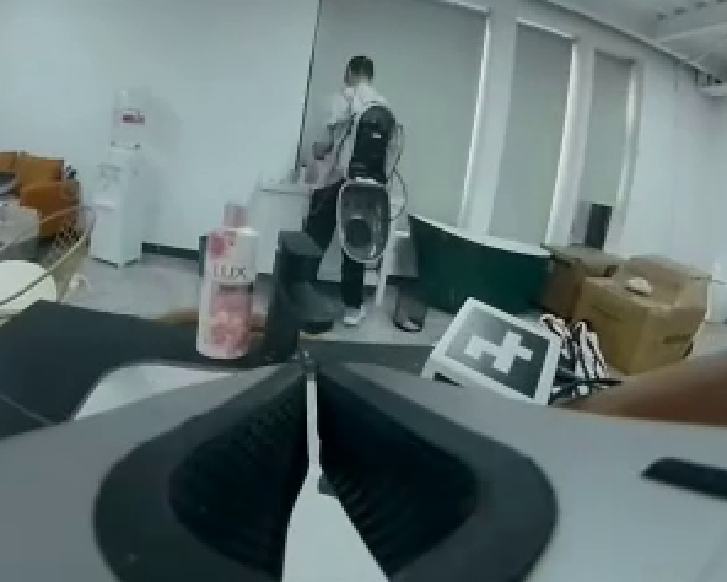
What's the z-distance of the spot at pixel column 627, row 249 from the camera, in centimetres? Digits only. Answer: 389.3
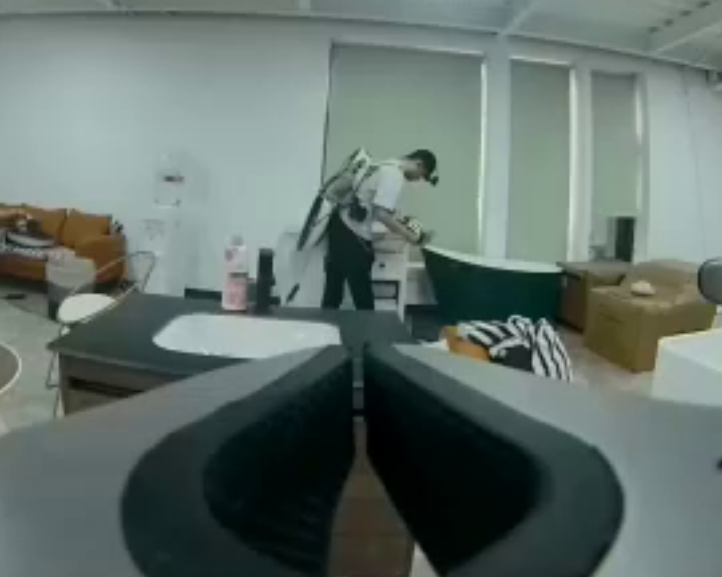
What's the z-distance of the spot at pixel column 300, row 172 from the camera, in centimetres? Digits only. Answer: 357.5
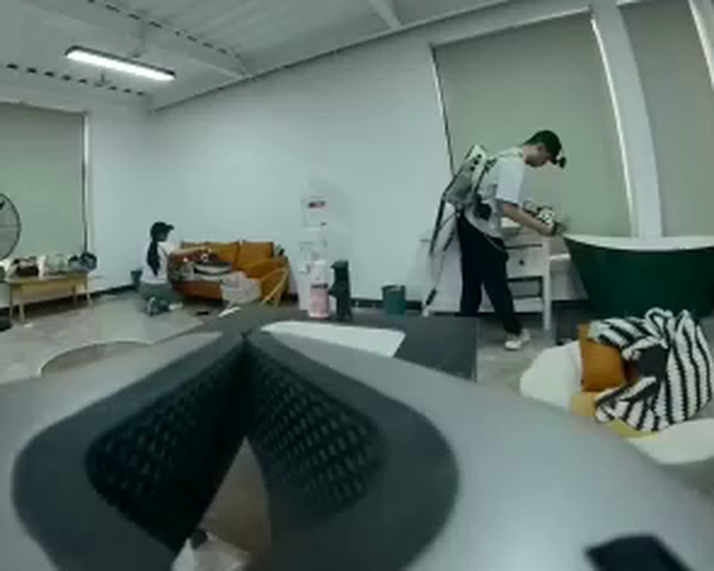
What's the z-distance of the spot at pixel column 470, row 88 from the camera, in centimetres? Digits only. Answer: 321.5
